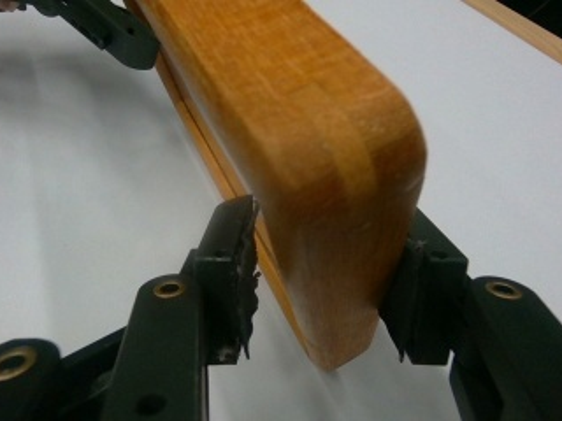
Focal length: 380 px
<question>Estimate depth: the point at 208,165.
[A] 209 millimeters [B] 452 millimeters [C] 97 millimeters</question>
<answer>[A]</answer>
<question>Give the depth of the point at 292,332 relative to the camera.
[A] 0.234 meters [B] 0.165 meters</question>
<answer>[B]</answer>
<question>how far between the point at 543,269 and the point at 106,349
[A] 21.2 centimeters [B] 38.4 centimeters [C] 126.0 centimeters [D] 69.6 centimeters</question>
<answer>[A]</answer>
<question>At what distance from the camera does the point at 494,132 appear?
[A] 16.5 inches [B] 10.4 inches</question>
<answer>[B]</answer>
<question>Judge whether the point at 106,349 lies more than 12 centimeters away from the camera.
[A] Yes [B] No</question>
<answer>[B]</answer>
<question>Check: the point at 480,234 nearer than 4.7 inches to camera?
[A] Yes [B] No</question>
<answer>[B]</answer>
